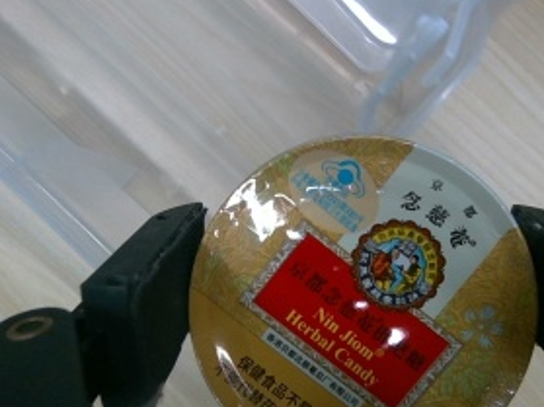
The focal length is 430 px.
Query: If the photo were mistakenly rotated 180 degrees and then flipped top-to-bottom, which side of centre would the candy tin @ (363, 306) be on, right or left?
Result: left
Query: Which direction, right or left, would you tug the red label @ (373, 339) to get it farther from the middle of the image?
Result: right
